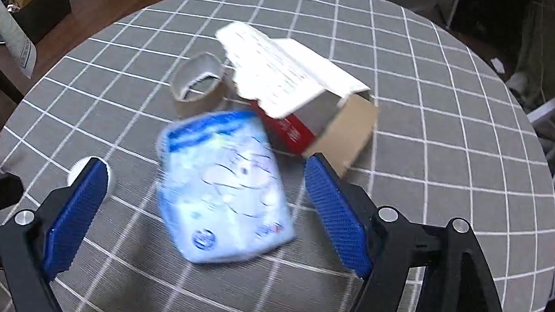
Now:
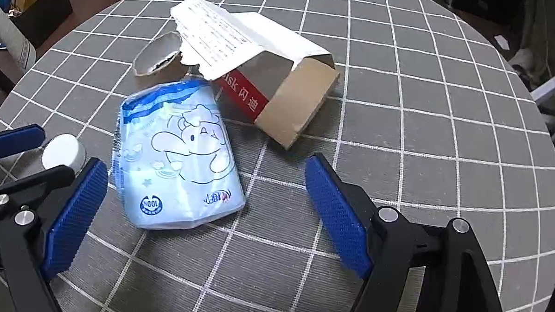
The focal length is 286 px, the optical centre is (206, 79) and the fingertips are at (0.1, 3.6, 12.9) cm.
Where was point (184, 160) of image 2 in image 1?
[235, 193]
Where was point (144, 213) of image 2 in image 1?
[197, 247]
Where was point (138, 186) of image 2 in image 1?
[188, 219]
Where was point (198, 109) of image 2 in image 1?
[249, 142]
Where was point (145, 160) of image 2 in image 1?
[195, 193]
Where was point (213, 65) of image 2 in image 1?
[276, 102]
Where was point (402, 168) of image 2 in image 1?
[426, 198]
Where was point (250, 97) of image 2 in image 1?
[291, 127]
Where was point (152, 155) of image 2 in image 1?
[201, 188]
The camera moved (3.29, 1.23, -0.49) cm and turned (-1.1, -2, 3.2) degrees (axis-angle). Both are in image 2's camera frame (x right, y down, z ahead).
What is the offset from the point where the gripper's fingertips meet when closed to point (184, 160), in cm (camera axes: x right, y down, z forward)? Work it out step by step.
Same point in image 1: (235, 193)
Lens distortion: small
With the camera's turn undone = (235, 193) rotated by (1.1, 2, -3.2) degrees = (251, 185)
Parallax in x = 251 - 184 = 67 px
Pixels from centre = 251 - 206 = 45 px
Depth = (focal length · move right - pixels from centre · move ahead) / parallax = (286 · 3.29 - 45 · (-0.49)) / 67 = (940.94 - (-22.05)) / 67 = 962.99 / 67 = 14.4 cm
Right of the camera = (x - centre x) · depth / focal length = (184 - 206) · 14.4 / 286 = -1.1 cm
Down from the camera = (y - centre y) · depth / focal length = (160 - 79) · 14.4 / 286 = 4.1 cm
From the fingertips = (right, down, depth) - fingertips = (-1.1, 4.1, 14.4) - (0.1, 3.6, 12.9) = (-1.2, 0.5, 1.5) cm
Between the fingers? maybe
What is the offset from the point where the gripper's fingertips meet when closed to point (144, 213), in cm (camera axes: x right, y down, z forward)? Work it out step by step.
Same point in image 1: (197, 247)
Lens distortion: too large to triangulate
Depth ≈ 12.2 cm
Right of the camera ≈ -2.9 cm
Down from the camera ≈ 6.3 cm
From the fingertips = (right, down, depth) - fingertips = (-2.9, 6.3, 12.2) - (0.1, 3.6, 12.9) = (-3.0, 2.7, -0.7) cm
Between the fingers? no
